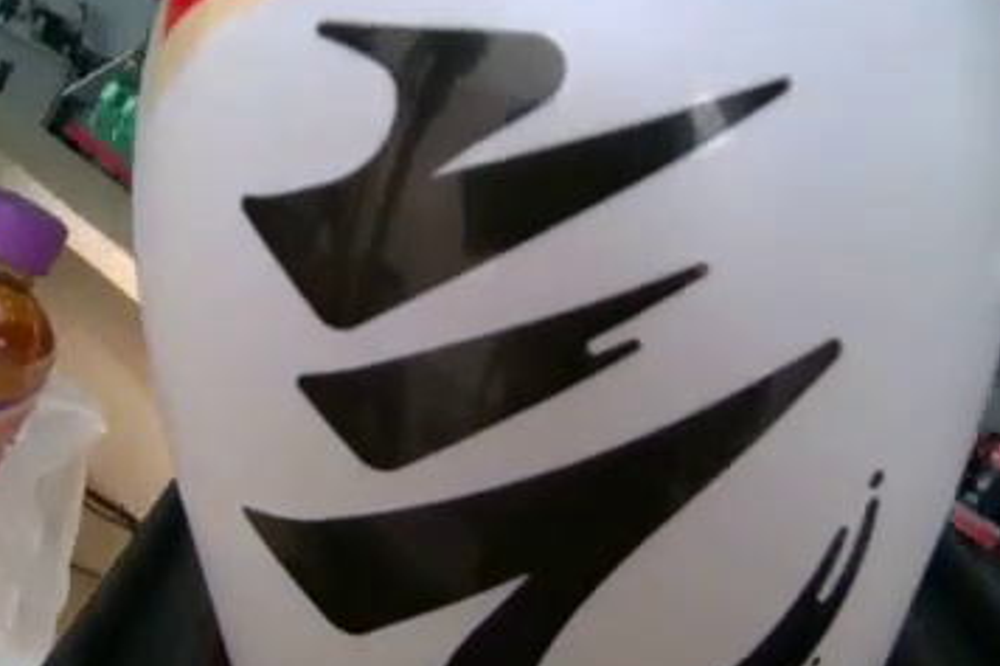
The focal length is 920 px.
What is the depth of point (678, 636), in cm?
6.6
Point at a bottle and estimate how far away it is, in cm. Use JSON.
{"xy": [577, 417], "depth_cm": 5.9}
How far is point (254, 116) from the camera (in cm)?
5.7
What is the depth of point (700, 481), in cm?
6.1
